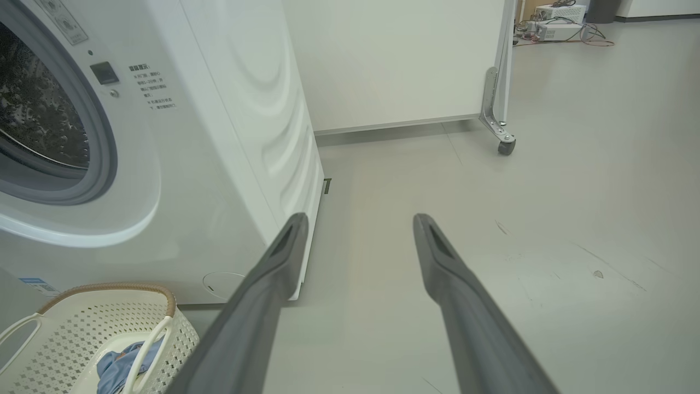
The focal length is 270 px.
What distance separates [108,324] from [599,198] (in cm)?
122.0

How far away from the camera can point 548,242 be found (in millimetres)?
608

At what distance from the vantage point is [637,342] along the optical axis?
0.418m

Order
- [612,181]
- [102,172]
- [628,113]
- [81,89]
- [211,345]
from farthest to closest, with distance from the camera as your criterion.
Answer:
[628,113] → [612,181] → [102,172] → [81,89] → [211,345]

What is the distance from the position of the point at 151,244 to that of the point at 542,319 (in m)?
0.702

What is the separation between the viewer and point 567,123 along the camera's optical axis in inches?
40.16

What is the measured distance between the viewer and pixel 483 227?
67.8cm

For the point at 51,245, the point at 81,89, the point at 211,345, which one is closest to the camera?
the point at 211,345

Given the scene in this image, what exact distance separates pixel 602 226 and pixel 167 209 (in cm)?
89.7

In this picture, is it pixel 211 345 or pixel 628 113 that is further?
pixel 628 113

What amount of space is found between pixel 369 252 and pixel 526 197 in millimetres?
470

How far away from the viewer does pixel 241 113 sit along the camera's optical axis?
38.7 cm

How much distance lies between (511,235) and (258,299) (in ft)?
2.316

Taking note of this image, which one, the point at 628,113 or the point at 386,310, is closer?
the point at 386,310

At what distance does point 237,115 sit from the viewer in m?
0.374

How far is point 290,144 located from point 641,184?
3.115 ft

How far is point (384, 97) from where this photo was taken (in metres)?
1.024

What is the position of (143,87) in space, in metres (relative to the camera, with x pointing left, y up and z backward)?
(0.220, 0.141, -0.280)

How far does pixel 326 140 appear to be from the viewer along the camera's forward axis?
4.182 feet

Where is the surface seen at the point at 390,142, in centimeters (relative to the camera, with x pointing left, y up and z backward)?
(-18.2, 33.1, -115.0)

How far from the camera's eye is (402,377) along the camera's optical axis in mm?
447

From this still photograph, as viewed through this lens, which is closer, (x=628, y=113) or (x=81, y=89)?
(x=81, y=89)

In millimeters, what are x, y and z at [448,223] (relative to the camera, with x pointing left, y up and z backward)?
(-264, -12, -707)
